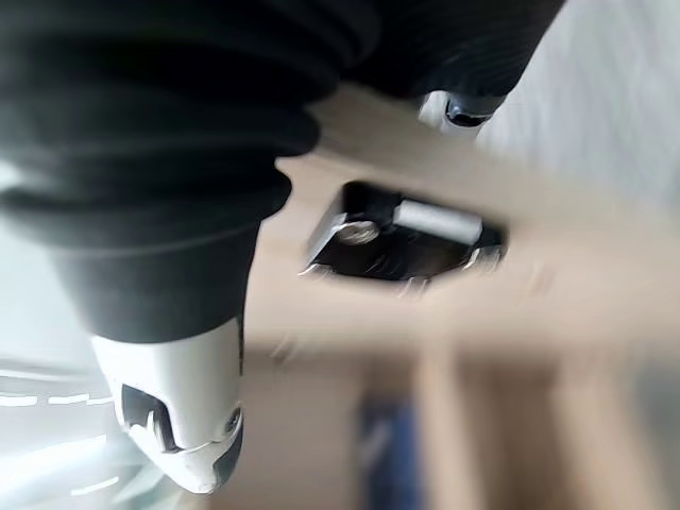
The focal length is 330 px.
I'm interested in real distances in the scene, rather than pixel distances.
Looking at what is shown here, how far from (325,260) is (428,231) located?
0.04 metres

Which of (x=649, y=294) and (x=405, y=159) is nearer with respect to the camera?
(x=405, y=159)

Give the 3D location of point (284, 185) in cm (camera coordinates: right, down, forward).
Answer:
(-0.9, -1.8, 7.3)

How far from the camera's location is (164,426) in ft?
0.27

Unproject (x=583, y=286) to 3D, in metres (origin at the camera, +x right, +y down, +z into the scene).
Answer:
(0.138, 0.009, 0.178)

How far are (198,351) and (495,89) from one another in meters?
0.11

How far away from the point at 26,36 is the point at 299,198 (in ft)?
0.25

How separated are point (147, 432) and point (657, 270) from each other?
22.1cm

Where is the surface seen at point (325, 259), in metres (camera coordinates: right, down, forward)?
(0.001, -0.004, 0.120)

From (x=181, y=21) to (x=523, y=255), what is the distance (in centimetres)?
14.6

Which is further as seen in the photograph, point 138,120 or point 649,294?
point 649,294

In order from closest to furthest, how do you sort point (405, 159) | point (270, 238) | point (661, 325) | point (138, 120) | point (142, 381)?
1. point (138, 120)
2. point (142, 381)
3. point (405, 159)
4. point (270, 238)
5. point (661, 325)

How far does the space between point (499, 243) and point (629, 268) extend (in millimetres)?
94

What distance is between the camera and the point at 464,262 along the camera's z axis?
124mm

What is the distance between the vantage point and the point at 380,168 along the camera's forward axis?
0.324 feet

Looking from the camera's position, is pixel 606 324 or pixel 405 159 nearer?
pixel 405 159

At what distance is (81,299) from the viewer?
6.2 cm

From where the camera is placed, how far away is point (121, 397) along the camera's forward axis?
3.04 inches

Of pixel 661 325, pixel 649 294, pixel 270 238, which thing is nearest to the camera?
pixel 270 238

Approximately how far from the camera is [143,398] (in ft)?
0.25

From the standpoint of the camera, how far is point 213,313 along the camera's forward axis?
6.9 cm

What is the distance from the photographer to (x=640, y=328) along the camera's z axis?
262mm

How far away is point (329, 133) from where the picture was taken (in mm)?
91
